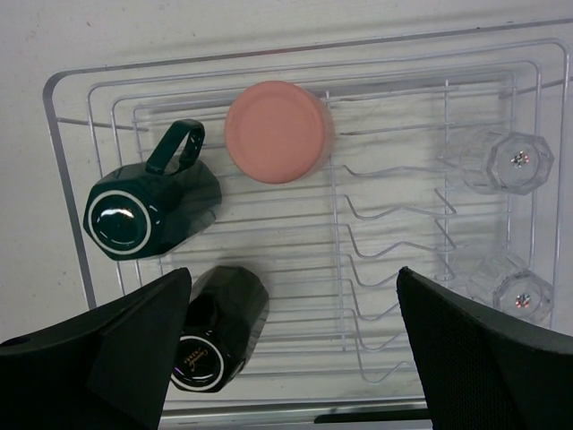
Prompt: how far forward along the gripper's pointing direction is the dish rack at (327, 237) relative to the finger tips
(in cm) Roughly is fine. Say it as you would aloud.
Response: Fifteen centimetres

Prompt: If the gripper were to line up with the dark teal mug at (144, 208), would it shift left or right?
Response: Left

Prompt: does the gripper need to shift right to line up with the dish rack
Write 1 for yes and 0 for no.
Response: 1

